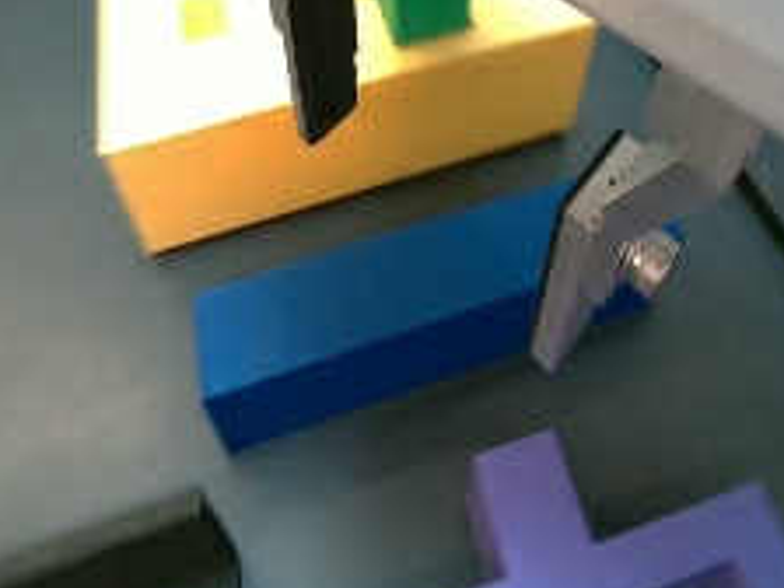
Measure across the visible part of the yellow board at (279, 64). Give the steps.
Physical size: about 23.4 cm
Edges: (99, 64), (586, 64)
Size in the image = 586 - 99 = 487 px
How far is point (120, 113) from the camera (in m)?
0.235
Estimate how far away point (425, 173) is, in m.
0.294
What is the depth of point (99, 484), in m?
0.220
